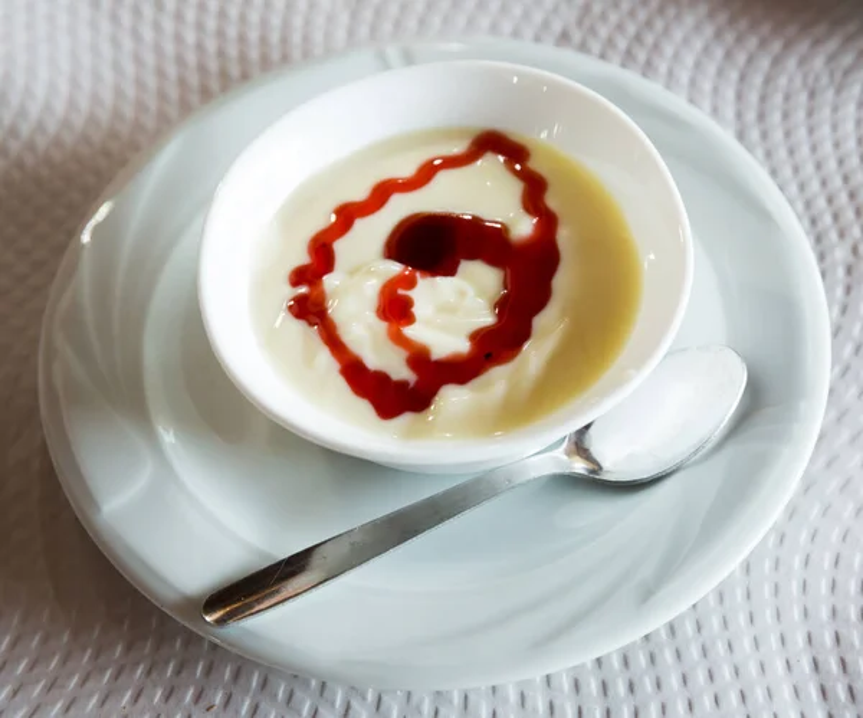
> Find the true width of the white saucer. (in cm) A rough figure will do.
17cm
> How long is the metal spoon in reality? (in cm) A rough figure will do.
13cm
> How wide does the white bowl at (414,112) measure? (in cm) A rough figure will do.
11cm
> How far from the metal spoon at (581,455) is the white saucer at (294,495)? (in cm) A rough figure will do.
7cm
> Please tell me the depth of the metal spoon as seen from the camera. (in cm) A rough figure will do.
30cm
